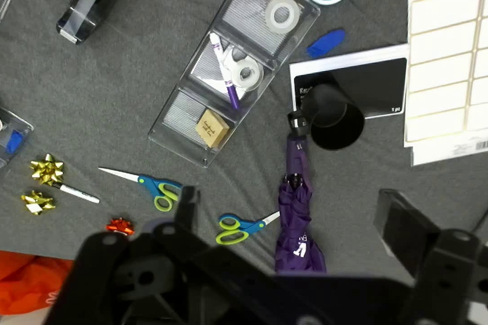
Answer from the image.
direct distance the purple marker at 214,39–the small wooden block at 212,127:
15.3 centimetres
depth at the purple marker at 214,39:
55.8 centimetres
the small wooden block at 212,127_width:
5.6 centimetres
